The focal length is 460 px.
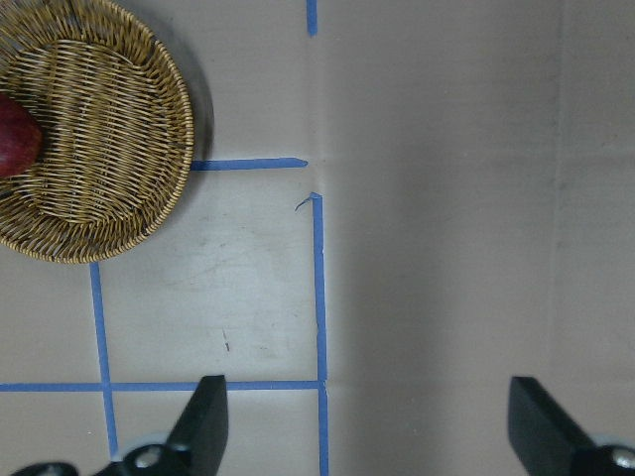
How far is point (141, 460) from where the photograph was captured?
0.331 ft

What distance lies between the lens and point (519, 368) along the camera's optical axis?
0.49m

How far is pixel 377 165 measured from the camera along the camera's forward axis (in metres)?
0.46

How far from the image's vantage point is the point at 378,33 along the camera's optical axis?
1.421 ft

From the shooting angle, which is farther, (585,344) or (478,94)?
(585,344)

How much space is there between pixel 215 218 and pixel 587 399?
0.43m

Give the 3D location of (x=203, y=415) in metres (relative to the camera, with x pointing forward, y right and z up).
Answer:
(0.119, -0.032, -0.046)

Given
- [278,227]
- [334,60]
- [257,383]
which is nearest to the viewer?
[334,60]

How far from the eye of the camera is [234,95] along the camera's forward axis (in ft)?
1.47

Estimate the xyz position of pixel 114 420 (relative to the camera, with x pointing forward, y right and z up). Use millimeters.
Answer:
(515, -236, -205)

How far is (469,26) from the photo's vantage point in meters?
0.43

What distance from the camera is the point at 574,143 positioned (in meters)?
0.45

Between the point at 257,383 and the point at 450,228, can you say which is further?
the point at 257,383

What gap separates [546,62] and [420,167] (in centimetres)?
14.9

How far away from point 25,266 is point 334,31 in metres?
0.40

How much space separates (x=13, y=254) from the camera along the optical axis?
0.48 m

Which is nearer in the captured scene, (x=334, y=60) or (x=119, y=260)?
(x=334, y=60)

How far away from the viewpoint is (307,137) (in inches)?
17.85

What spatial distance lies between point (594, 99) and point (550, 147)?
5.9cm

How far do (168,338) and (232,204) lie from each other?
162 millimetres

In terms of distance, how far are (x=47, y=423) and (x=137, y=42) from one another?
426 mm

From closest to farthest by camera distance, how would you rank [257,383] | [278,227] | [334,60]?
[334,60]
[278,227]
[257,383]

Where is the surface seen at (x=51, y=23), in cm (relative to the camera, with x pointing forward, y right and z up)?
(43.2, -25.8, 20.1)
